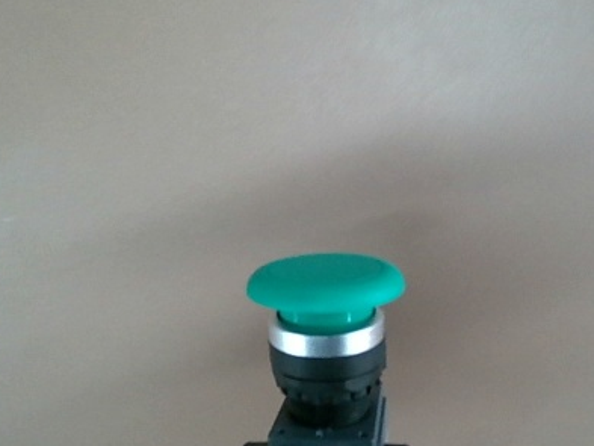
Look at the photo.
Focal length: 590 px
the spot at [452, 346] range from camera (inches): 13
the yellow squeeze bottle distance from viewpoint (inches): Yellow squeeze bottle not visible
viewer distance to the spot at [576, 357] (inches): 12
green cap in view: True
